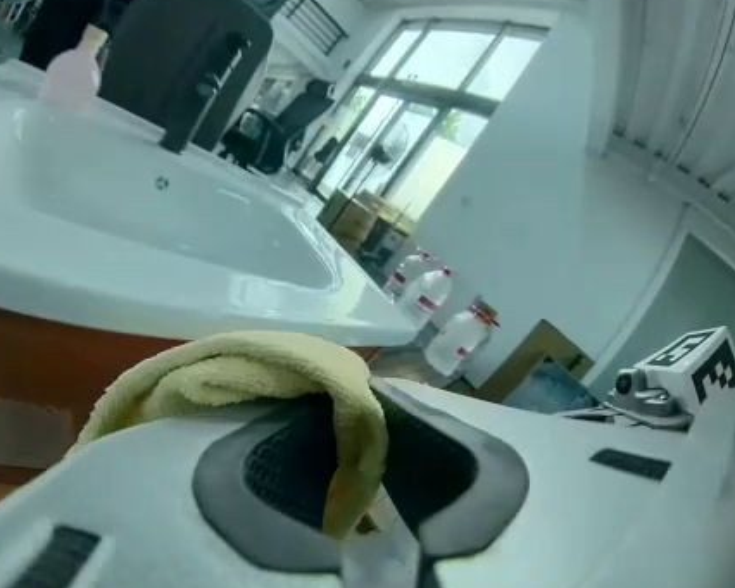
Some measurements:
Operator: Check which of the spot at (202, 276) and the spot at (520, 78) is farther from the camera.
Robot: the spot at (520, 78)
Operator: Check which of the spot at (425, 135) and the spot at (444, 256) is farther from the camera.
Robot: the spot at (425, 135)
Operator: Check which of the spot at (466, 156) and the spot at (271, 37) is farther from the camera.
Robot: the spot at (466, 156)
Operator: How far does the camera sit from the spot at (335, 75), in centimeters? A rough figure will do.
Robot: 424 centimetres
Operator: Q: distance between the spot at (444, 256) and the spot at (425, 135), in centimeters? A rough figure will do.
Robot: 196 centimetres
